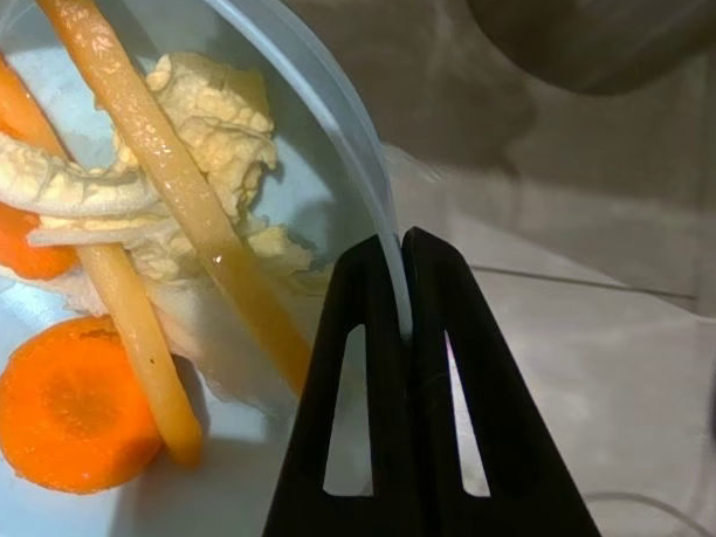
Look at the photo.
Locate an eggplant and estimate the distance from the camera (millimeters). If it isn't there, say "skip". skip
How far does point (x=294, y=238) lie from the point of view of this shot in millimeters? 141
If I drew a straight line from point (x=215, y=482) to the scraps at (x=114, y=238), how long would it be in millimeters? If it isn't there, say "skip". 53
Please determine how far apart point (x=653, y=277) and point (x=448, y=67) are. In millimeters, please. 257
